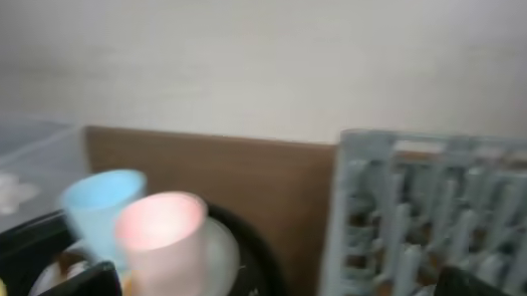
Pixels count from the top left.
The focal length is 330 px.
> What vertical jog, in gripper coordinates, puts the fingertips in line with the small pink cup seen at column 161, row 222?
Down 114 millimeters
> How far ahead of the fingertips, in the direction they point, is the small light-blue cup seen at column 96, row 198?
226 millimeters
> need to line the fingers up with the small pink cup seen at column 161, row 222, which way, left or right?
Left
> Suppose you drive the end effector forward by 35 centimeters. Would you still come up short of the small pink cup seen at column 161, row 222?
Nope
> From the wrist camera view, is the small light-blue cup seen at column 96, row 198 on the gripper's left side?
Yep
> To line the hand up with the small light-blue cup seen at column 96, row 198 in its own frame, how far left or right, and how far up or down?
Left 191 millimeters, then down 110 millimeters
